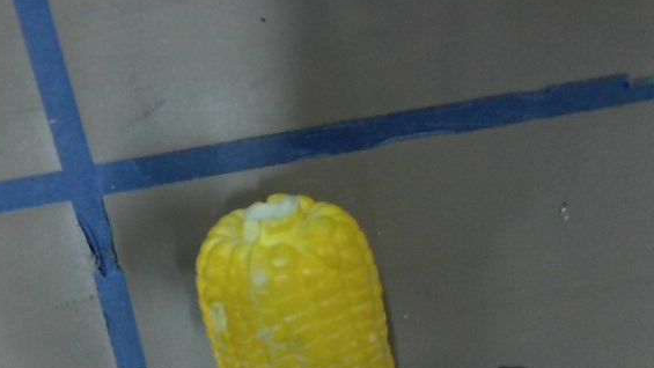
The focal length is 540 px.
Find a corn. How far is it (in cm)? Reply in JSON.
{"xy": [287, 277], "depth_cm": 13.4}
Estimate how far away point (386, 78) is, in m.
0.160
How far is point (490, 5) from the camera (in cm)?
15.6
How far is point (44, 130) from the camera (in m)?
0.158
